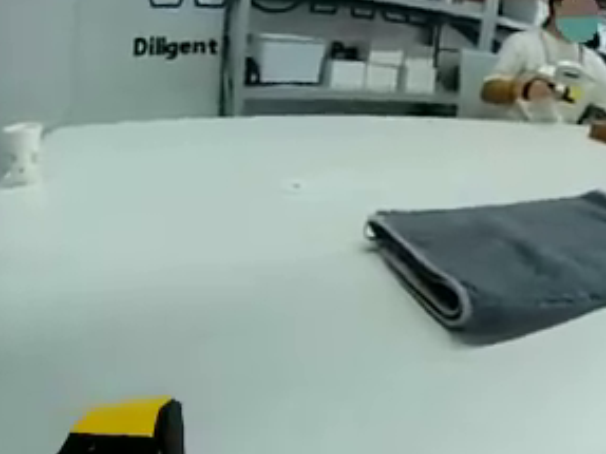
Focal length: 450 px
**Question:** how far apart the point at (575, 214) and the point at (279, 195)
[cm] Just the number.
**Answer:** 37.9

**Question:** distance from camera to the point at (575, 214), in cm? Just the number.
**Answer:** 46.3

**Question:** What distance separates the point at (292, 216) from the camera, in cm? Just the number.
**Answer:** 52.4

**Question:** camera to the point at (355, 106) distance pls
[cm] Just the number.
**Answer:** 298.6

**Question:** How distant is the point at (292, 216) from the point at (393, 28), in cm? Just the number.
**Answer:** 281.6

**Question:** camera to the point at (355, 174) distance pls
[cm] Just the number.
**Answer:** 69.8

